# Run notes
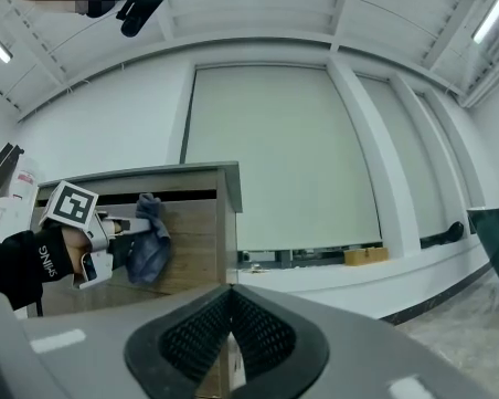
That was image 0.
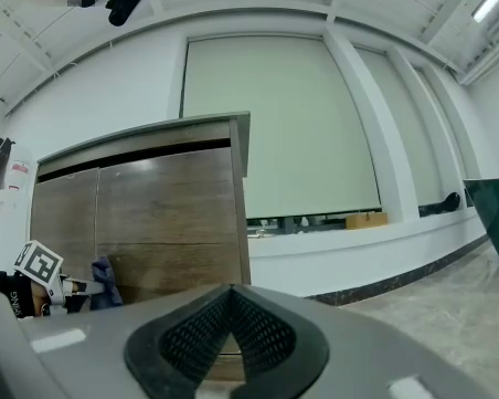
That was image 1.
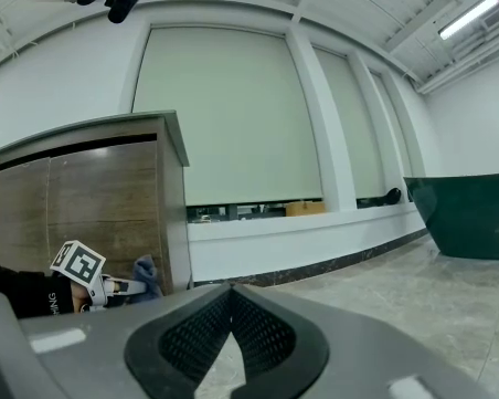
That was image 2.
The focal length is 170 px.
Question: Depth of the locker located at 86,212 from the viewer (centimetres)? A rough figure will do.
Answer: 31 centimeters

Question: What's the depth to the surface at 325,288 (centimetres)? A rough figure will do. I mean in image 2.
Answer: 83 centimeters

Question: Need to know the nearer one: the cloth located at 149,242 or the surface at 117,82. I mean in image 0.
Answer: The cloth located at 149,242

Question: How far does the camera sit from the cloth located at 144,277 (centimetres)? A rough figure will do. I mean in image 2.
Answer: 31 centimeters

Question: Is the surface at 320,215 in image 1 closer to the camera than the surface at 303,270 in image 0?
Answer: No

